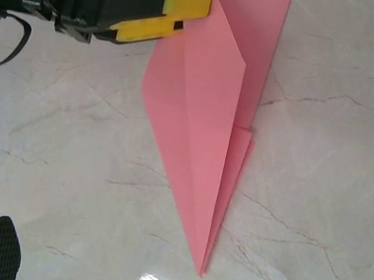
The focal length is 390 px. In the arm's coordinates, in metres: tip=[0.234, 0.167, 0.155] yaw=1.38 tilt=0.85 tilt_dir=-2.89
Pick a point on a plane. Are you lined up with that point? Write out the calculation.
Plane: pixel (206, 107)
Where the gripper would land, going straight down: (316, 215)
Error right in the picture ≈ -0.057 m
Error up in the picture ≈ 0.064 m
Picture right, in the arm's axes = (cos(yaw), sin(yaw)) = (cos(1.38), sin(1.38)) = (0.190, 0.982)
Picture up, in the arm's axes = (-sin(yaw), cos(yaw)) = (-0.982, 0.190)
Move = error right * picture right + error up * picture up = -0.057 * (0.190, 0.982) + 0.064 * (-0.982, 0.190) = (-0.074, -0.044) m
Target = tip + move = (0.234, 0.167) + (-0.074, -0.044) = (0.160, 0.123) m
Length of the move = sqrt((-0.074)^2 + (-0.044)^2) = 0.086 m
Lined up (within 0.02 m)? 0.086 >= 0.02, so no
